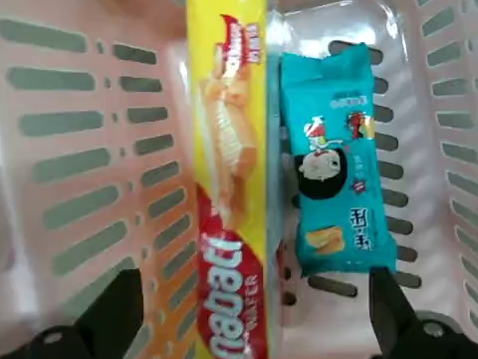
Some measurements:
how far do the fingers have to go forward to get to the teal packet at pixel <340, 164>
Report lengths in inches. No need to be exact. about 2 in
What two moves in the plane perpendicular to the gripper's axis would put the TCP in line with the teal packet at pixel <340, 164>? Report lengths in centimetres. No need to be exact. right: 4 cm; up: 3 cm
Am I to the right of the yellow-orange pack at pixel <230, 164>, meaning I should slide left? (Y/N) Y
